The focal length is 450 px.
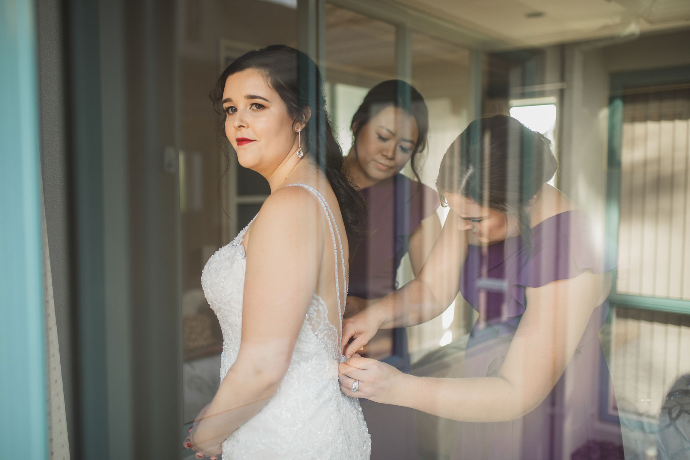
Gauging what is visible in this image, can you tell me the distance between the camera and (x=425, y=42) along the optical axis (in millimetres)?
1402

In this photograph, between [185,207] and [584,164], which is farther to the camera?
[185,207]

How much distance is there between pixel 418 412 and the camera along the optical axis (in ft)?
4.75

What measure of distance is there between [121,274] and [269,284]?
32 centimetres

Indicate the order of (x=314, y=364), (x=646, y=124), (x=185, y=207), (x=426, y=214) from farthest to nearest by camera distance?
(x=426, y=214), (x=185, y=207), (x=314, y=364), (x=646, y=124)

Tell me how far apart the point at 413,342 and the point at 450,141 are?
73 centimetres

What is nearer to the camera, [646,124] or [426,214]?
[646,124]

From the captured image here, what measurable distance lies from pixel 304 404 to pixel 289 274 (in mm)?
281

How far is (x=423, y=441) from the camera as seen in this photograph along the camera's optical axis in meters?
1.45

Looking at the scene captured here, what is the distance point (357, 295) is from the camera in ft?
4.73

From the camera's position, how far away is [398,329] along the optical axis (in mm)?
1547

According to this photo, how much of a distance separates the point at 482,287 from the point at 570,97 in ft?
1.55

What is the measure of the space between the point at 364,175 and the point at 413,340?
601 mm

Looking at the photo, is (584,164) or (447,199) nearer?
(584,164)

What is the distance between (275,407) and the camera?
0.82 m

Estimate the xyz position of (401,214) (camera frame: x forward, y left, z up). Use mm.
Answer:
(1451, -180, 49)

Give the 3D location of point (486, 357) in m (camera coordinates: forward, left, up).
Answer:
(1.03, -0.32, -0.29)

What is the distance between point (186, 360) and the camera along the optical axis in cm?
129

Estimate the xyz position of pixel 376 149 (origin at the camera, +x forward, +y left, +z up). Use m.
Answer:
(1.39, -0.10, 0.25)

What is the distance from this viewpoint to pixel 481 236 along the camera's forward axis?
103 cm

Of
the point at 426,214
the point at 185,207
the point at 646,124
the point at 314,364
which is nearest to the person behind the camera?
the point at 646,124

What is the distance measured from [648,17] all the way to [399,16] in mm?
871

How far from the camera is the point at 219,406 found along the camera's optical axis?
0.79m
